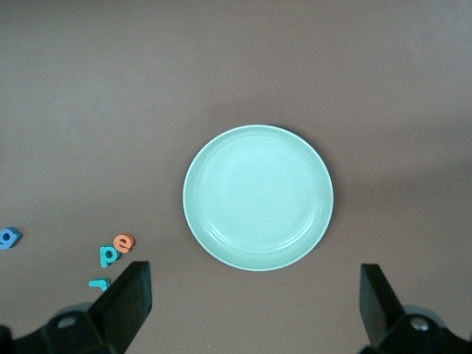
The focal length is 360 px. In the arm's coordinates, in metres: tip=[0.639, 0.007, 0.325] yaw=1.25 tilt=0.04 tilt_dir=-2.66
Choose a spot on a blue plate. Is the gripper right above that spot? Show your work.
Blue plate: pixel (258, 191)
Going straight down, the gripper lands at: (279, 165)
Gap right in the image ≈ -0.029 m
Gap up in the image ≈ -0.035 m
Image right, in the arm's axes = (cos(yaw), sin(yaw)) = (cos(1.25), sin(1.25)) = (0.315, 0.949)
Image up, in the arm's axes = (-sin(yaw), cos(yaw)) = (-0.949, 0.315)
Move = gap right × image right + gap up × image up = -0.029 × (0.315, 0.949) + (-0.035) × (-0.949, 0.315) = (0.024, -0.039) m
New position = tip + move = (0.639, 0.007) + (0.024, -0.039) = (0.663, -0.032) m
Length of the move = √(0.024² + (-0.039)²) = 0.046 m
Lined up (within 0.02 m)? 0.046 ≥ 0.02, so no
